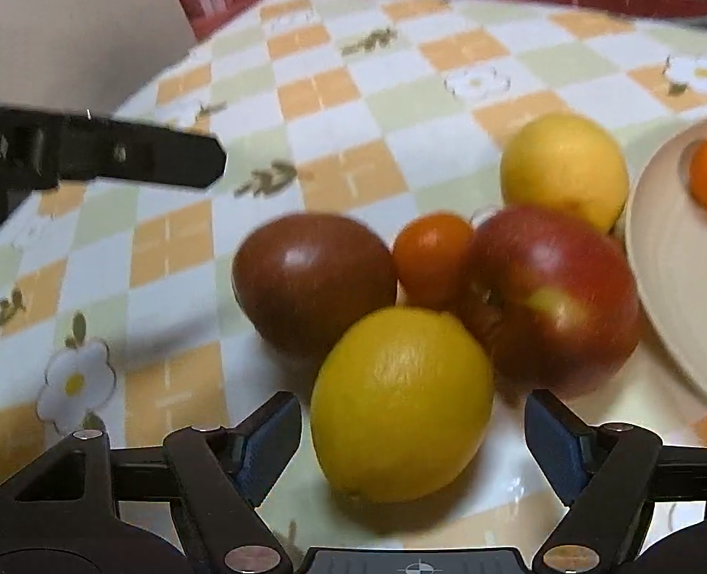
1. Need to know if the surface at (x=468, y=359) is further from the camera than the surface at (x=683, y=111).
No
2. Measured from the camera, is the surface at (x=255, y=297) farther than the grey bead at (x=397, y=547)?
This photo doesn't show any grey bead.
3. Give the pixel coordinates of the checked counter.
(x=329, y=116)
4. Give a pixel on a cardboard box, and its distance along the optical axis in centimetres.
This photo doesn't show any cardboard box.
